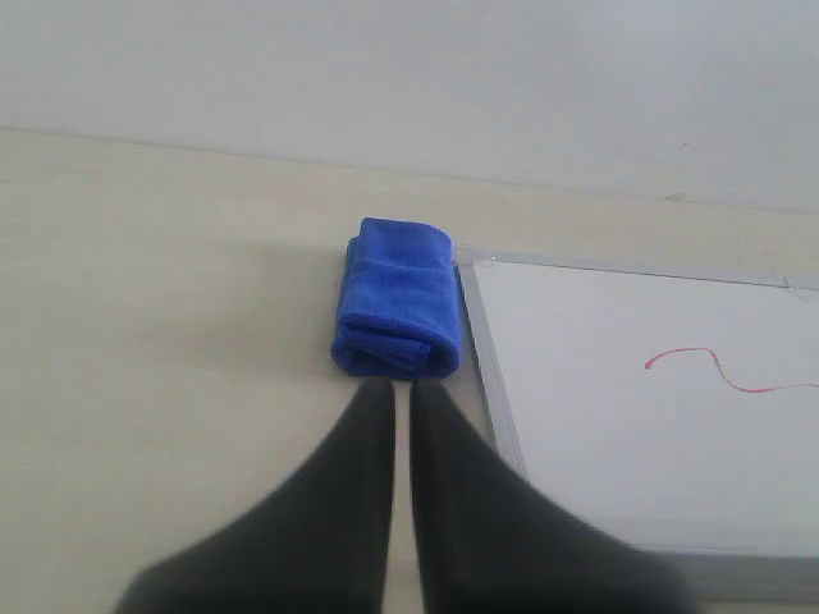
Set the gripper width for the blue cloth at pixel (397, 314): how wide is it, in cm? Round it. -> 8
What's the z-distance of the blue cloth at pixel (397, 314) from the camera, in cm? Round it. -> 39
